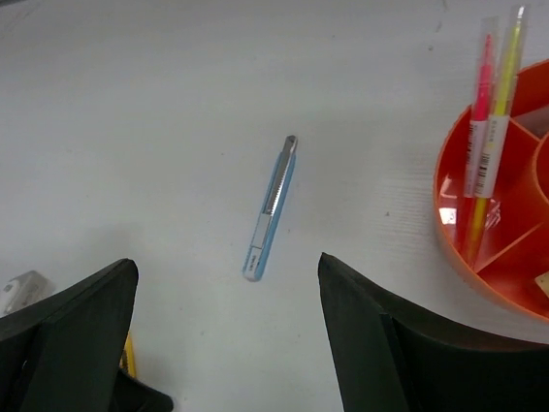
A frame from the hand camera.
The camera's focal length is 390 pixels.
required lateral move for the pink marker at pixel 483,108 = right
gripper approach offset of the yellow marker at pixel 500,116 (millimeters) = 94
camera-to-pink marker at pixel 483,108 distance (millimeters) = 213
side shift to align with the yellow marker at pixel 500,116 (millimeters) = 149 right
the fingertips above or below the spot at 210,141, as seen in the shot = below
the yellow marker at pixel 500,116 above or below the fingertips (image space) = above
